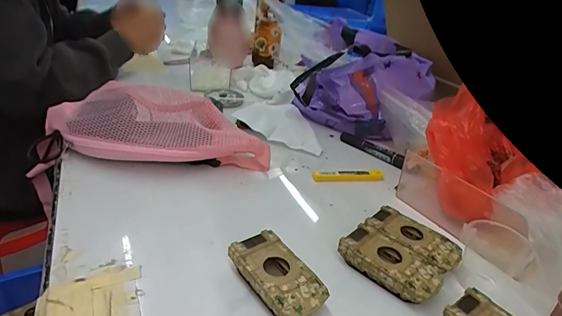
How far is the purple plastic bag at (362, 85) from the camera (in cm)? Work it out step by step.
Edge pixels: (325, 36), (433, 92)
True size ≈ 23.1 cm
Size in pixels = √((433 − 325)² + (92 − 36)²) = 122 px
Focal length ≈ 380 px
Depth = focal length × true size ÷ size in pixels = 380 × 23.1 ÷ 122 = 72.0 cm
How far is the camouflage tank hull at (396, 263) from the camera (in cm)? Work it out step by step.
Edge pixels: (346, 235), (436, 294)
True size ≈ 10.7 cm
Size in pixels = √((436 − 346)² + (294 − 235)²) = 108 px
Depth = focal length × true size ÷ size in pixels = 380 × 10.7 ÷ 108 = 37.6 cm
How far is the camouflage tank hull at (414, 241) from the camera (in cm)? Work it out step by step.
Edge pixels: (376, 212), (458, 264)
True size ≈ 10.6 cm
Size in pixels = √((458 − 376)² + (264 − 212)²) = 97 px
Depth = focal length × true size ÷ size in pixels = 380 × 10.6 ÷ 97 = 41.5 cm
